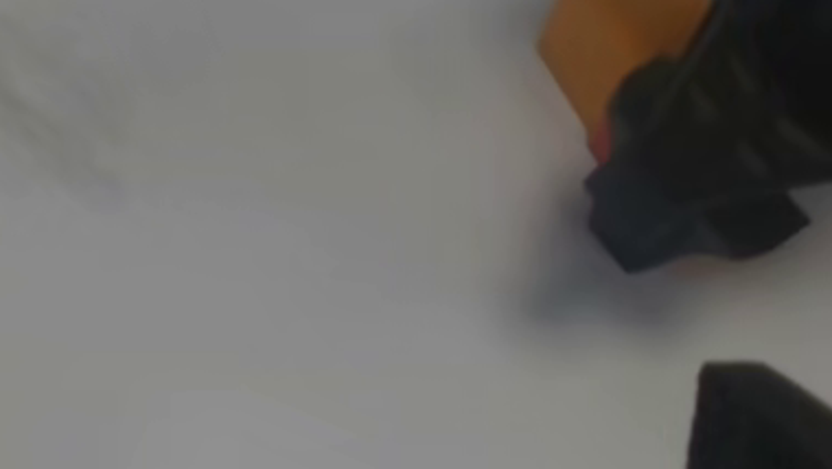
(1) How much does the wrist need to advance for the fingertips to be even with the orange block near (629, 9)?
Options: 452 mm | 262 mm | 152 mm | 88 mm
Solution: 262 mm
(2) What lateral offset separates the orange block near (629, 9) from the gripper's fingertips?
Options: 108 mm to the left | 108 mm to the right
Solution: 108 mm to the right
